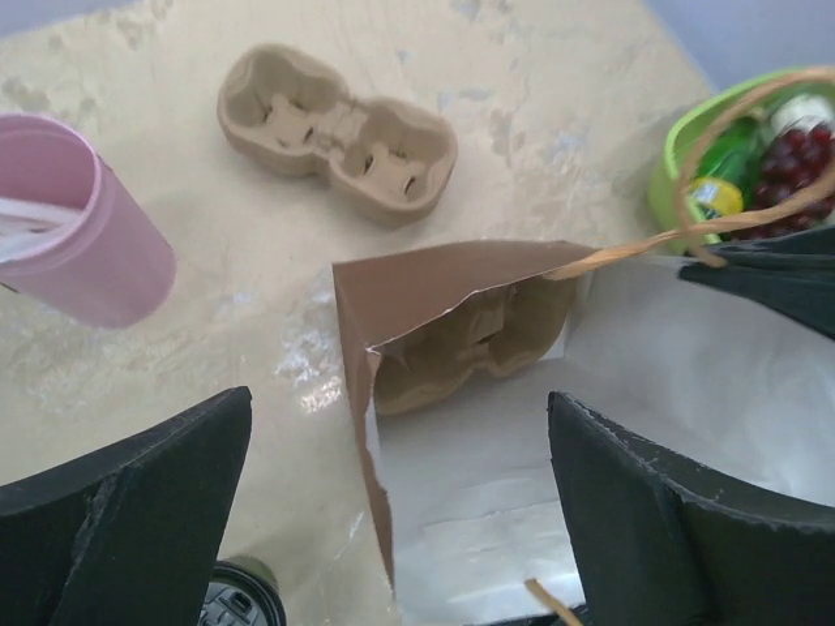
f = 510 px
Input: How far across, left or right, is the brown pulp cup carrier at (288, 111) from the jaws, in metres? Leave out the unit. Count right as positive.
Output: -0.122
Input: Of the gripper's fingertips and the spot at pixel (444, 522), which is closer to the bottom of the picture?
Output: the spot at pixel (444, 522)
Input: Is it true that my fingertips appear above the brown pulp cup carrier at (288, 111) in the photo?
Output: no
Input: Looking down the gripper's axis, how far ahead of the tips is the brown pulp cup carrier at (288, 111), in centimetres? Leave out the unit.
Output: 39.7
